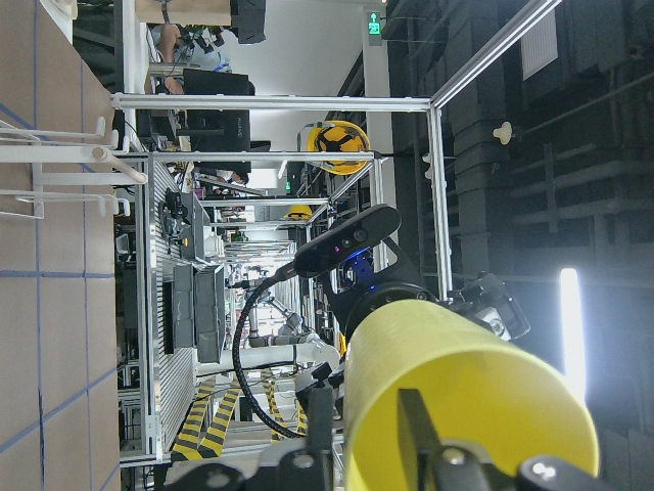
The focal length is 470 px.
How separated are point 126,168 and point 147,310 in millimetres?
1170

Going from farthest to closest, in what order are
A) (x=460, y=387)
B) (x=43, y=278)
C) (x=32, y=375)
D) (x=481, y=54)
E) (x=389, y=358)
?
(x=481, y=54) > (x=43, y=278) > (x=32, y=375) > (x=460, y=387) > (x=389, y=358)

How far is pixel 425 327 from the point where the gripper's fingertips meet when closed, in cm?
3.9

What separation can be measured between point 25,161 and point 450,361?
0.580 meters

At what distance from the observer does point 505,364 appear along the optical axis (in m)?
0.185

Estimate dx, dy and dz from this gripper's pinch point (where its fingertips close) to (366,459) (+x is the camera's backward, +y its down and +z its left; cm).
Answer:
(-1.0, 1.9, -0.1)

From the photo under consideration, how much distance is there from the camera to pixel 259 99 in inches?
54.31

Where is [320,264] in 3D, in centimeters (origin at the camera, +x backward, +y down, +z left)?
(-35.4, 1.3, 0.7)

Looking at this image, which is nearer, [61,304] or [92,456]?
[61,304]

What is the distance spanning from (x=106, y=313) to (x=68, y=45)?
60.7 centimetres

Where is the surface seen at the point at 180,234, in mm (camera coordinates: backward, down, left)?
(-2177, -58, 686)

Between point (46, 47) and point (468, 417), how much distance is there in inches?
37.79

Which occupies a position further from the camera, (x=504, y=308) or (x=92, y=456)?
(x=92, y=456)

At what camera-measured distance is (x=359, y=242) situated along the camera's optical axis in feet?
1.140

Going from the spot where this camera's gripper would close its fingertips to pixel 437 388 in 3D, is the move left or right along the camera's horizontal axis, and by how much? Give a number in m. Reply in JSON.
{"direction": "right", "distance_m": 0.035}

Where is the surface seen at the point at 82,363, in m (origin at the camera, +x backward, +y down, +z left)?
(-0.975, 0.239, 0.510)

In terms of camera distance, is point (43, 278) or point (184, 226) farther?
point (184, 226)

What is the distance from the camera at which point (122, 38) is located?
184.0 centimetres

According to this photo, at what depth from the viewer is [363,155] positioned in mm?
1871

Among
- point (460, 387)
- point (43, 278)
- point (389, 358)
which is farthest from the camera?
point (43, 278)

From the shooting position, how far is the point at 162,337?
1959 mm

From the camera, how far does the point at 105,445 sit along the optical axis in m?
1.112

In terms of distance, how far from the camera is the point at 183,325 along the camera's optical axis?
2.011m

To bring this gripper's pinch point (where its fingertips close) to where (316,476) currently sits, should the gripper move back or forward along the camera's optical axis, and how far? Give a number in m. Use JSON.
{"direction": "back", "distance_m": 0.053}

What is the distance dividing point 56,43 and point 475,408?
1014 mm

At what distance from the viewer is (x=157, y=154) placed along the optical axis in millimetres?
1823

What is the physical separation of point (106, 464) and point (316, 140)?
1350mm
